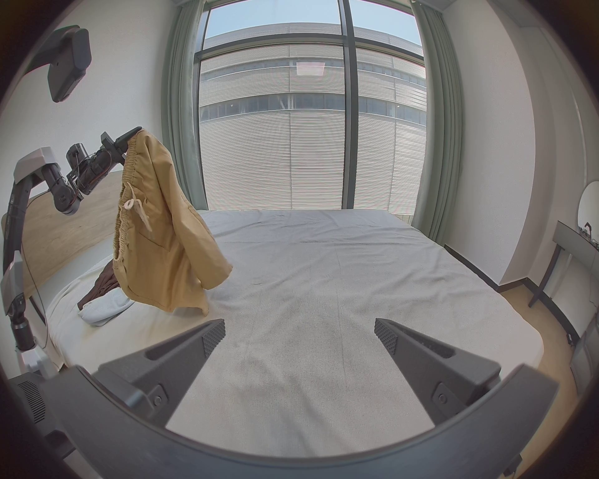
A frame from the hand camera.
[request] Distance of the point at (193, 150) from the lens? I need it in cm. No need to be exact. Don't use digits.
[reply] One hundred seventeen centimetres.
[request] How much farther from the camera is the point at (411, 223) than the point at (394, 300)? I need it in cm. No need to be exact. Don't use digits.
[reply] One hundred four centimetres.
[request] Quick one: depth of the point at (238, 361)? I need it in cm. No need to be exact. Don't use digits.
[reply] Twenty-eight centimetres.
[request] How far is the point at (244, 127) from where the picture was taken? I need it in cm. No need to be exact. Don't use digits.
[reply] One hundred twenty-five centimetres.
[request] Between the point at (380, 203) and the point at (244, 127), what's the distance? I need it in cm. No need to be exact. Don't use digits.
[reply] One hundred forty-five centimetres.
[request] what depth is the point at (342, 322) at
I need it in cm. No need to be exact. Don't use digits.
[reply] Thirty-six centimetres.
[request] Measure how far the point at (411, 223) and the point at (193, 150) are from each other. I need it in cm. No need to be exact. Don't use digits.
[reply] Two hundred nineteen centimetres.
